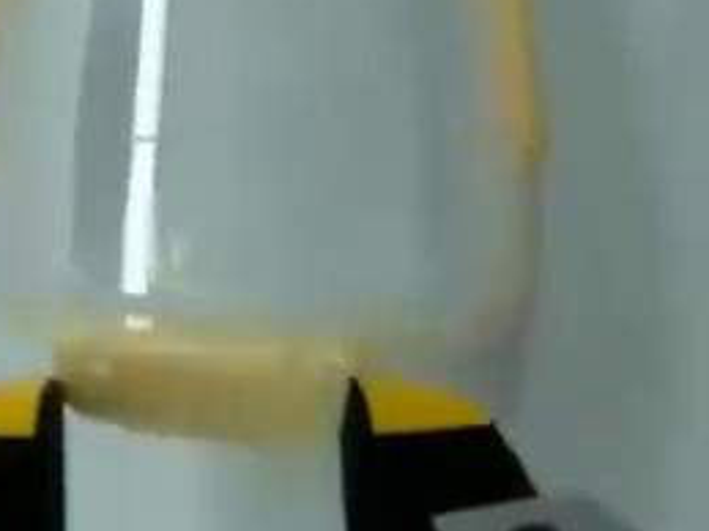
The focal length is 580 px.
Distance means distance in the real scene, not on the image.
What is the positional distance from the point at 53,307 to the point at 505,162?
0.564ft

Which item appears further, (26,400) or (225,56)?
(225,56)

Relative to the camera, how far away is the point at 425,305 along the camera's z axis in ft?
0.66

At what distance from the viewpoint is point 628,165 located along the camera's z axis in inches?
8.21

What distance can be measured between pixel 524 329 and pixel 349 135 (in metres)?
0.10

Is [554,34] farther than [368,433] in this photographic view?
Yes

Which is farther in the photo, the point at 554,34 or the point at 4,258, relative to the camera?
the point at 554,34

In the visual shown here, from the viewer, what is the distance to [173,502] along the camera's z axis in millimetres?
191

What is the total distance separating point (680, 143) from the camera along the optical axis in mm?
211

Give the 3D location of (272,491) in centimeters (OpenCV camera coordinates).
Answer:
(-2.4, 8.1, 19.4)

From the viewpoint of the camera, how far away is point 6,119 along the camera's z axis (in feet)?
0.63

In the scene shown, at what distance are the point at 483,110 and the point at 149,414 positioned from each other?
15.7cm

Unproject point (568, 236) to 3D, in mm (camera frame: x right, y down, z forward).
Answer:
(80, -6, 205)

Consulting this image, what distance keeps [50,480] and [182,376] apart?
0.104 ft

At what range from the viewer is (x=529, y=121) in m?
0.21

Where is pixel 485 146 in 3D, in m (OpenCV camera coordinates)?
(0.049, -0.040, 0.205)

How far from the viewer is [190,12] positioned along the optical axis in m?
0.20

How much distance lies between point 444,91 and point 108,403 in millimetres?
157

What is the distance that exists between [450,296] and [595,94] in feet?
0.32

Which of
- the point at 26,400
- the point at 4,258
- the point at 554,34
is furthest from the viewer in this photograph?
the point at 554,34

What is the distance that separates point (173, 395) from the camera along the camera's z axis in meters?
0.10

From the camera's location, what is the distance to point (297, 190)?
199 millimetres

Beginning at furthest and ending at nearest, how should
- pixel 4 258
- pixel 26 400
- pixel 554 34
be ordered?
pixel 554 34 → pixel 4 258 → pixel 26 400
